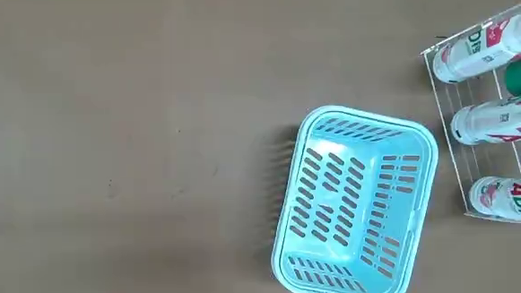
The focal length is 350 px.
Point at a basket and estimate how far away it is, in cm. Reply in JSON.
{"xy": [362, 171], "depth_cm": 63.4}
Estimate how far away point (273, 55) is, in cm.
62.0
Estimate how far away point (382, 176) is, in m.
0.612
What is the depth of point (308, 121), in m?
0.492
